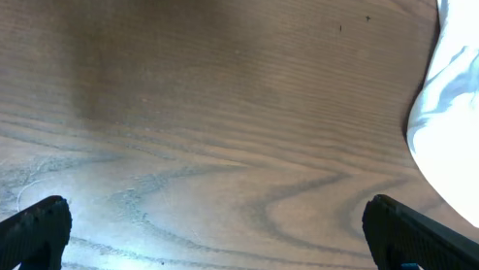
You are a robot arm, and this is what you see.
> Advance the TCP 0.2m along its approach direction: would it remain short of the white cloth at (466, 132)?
Yes
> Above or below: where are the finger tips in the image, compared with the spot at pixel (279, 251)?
In the image, the finger tips are above the spot at pixel (279, 251).
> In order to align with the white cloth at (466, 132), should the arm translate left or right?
To center on the white cloth at (466, 132), the arm must translate right.
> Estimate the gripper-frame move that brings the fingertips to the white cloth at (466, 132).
In the end effector's own frame, reaching the white cloth at (466, 132) takes a move of 0.286m to the right, 0.119m down and 0.237m forward.
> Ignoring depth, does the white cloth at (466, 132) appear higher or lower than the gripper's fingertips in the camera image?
In the camera image, the white cloth at (466, 132) appears higher than the gripper's fingertips.
